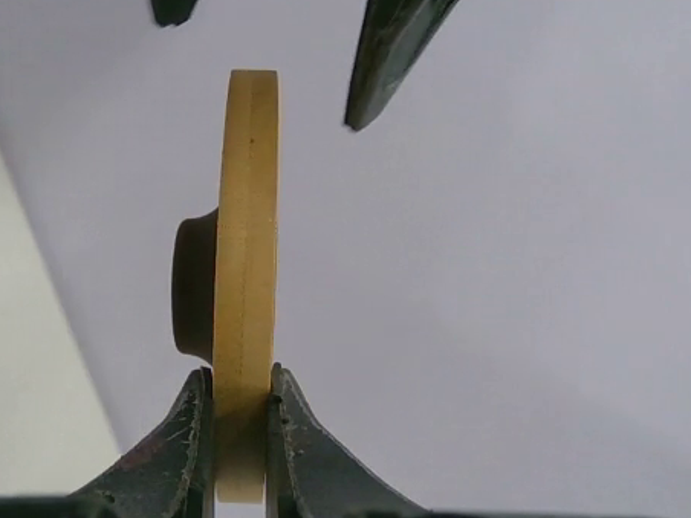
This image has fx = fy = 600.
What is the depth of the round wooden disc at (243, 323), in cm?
13.1
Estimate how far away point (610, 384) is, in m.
0.616
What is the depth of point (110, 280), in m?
0.679
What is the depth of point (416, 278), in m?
0.628
